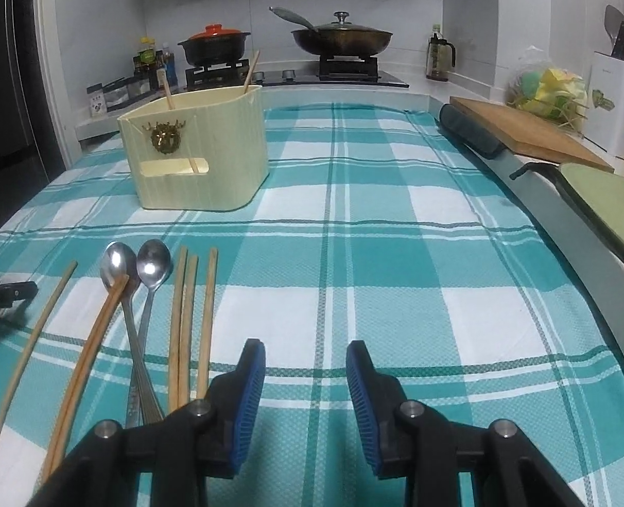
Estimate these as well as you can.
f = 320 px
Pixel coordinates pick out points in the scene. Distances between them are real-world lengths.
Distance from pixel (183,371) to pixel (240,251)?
Around 13.3 centimetres
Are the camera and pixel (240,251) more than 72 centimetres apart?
No
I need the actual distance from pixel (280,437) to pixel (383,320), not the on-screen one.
Around 10.9 centimetres
